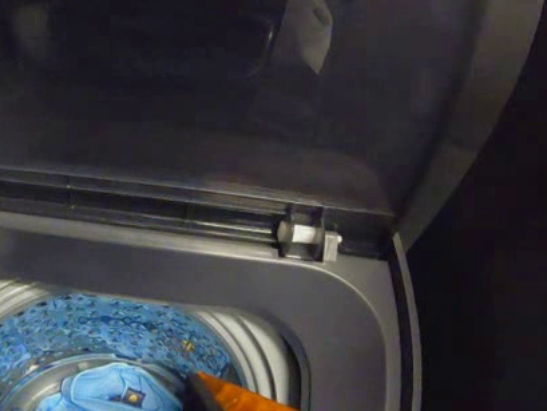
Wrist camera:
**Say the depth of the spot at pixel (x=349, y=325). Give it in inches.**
about 10.7 inches

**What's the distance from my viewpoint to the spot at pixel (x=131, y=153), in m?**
about 0.245 meters

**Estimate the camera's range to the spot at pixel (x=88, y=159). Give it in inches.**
about 9.5 inches

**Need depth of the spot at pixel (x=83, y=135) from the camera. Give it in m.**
about 0.231 meters

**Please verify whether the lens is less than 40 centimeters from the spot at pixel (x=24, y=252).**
yes

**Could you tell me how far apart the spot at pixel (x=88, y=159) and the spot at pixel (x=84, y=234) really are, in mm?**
about 53 millimeters

